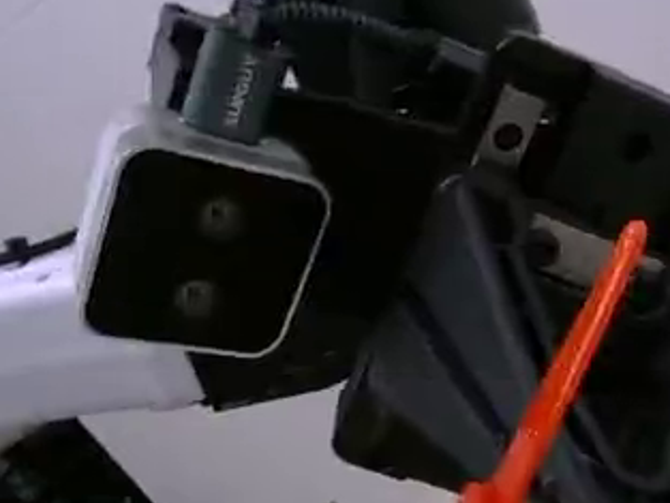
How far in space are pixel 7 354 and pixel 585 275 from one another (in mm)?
204

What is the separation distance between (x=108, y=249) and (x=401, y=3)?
0.360ft

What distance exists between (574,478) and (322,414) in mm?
790

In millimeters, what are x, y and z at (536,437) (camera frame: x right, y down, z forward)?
(28, 26, 113)

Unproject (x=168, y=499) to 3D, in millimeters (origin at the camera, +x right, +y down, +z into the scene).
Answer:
(-180, 270, 915)

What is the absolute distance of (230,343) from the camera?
17.4cm

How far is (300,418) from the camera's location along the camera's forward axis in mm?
886

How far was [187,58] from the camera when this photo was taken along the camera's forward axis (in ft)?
0.564

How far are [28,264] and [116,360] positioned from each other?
5.2 cm

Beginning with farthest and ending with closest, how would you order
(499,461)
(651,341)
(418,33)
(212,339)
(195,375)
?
(195,375)
(418,33)
(212,339)
(651,341)
(499,461)

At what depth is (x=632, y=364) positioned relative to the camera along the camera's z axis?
0.153 metres

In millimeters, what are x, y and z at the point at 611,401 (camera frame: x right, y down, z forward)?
(53, 29, 156)

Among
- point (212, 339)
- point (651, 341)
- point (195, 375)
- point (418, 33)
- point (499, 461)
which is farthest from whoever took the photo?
point (195, 375)

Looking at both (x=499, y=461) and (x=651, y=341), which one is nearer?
(x=499, y=461)

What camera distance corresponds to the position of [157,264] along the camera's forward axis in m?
0.163

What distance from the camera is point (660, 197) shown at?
16.5cm

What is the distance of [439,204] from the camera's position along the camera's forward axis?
161 millimetres

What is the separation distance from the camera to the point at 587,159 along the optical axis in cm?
16.5

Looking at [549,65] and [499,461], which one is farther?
[549,65]

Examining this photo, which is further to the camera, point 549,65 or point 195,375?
point 195,375

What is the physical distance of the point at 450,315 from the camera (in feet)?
0.492

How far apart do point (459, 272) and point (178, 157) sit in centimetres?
5.4

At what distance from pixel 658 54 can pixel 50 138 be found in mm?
578
